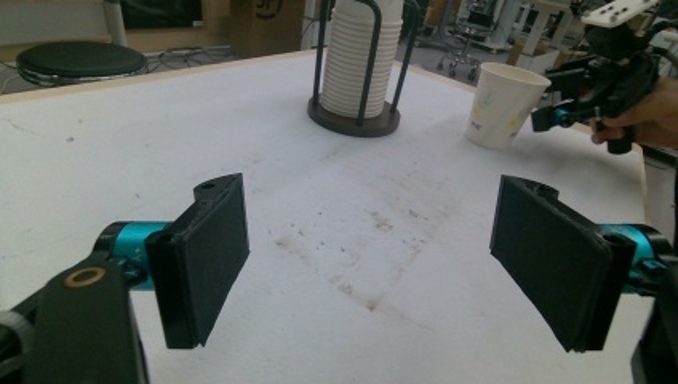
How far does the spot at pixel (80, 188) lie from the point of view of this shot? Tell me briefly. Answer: Close to 236 millimetres.
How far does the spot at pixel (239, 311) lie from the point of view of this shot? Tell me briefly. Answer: Close to 179 millimetres.
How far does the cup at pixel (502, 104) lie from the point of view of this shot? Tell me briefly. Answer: Close to 365 millimetres.
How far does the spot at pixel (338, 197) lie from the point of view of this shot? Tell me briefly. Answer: Close to 274 millimetres.
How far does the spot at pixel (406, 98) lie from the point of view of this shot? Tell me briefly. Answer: Close to 501 millimetres.
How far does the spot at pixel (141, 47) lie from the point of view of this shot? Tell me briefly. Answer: Close to 2451 millimetres.
